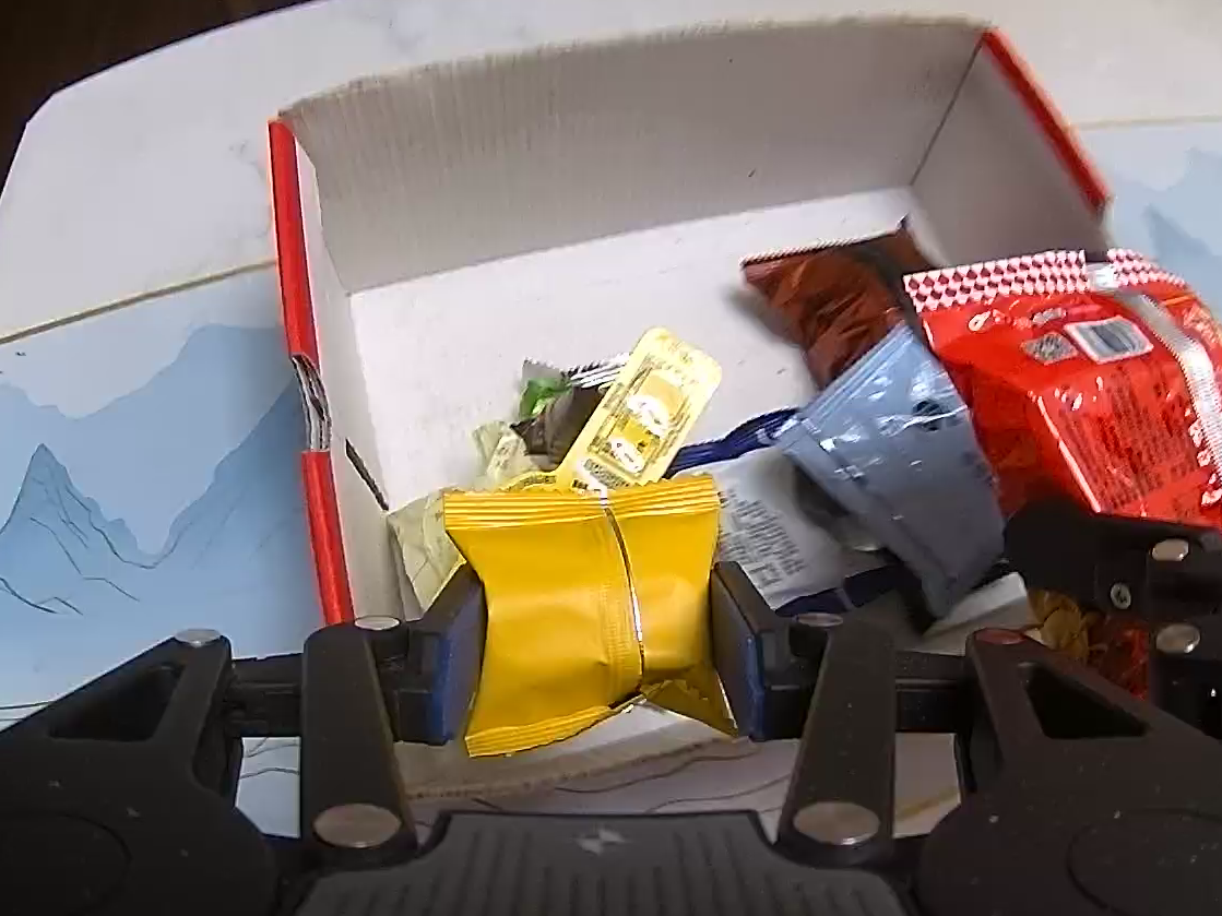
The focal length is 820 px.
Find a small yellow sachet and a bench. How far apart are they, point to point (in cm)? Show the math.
Small yellow sachet: pixel (641, 415), depth ≈ 23.5 cm
Bench: pixel (95, 427), depth ≈ 30.6 cm
Offset across the image ≈ 23.1 cm
Depth offset = 30.6 - 23.5 = 7.1 cm
Distance = √(offset across the image² + depth offset²) = √(23.1² + 7.1²) = 24.2 cm
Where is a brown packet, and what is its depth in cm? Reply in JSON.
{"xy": [826, 307], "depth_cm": 30.2}
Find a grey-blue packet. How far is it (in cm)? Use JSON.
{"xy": [890, 472], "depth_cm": 26.0}
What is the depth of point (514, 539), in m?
0.152
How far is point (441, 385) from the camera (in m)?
0.322
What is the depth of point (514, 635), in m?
0.140
